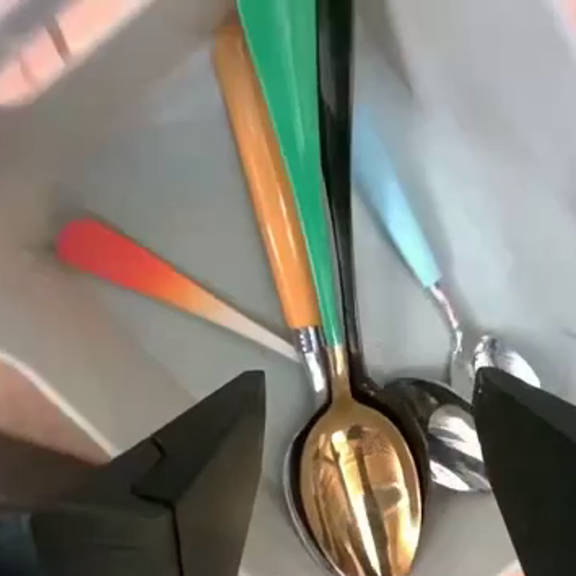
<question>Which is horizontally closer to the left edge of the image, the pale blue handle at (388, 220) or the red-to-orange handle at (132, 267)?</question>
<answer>the red-to-orange handle</answer>
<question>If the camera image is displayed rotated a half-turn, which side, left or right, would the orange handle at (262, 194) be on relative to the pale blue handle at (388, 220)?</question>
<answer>right</answer>
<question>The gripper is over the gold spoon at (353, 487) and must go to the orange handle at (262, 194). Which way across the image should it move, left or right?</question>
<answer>left</answer>
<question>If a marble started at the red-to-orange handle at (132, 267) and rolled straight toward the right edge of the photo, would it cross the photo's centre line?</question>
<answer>yes</answer>
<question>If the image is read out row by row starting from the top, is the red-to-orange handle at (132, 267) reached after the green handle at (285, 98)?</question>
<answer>yes</answer>
